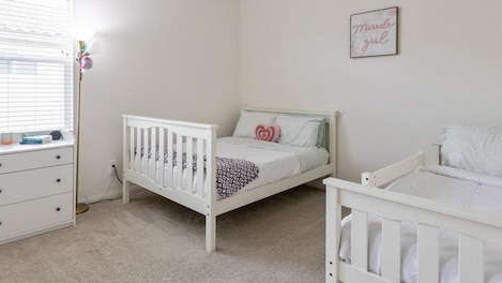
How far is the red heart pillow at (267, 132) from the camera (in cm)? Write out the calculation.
Opposite edges: (254, 133), (280, 133)
True span ≈ 28.0 cm
Span in pixels = 280 - 254 = 26 px
Focal length ≈ 310 px
Distance from the camera = focal length · true span / span in pixels = 310 · 28.0 / 26 = 333.8 cm
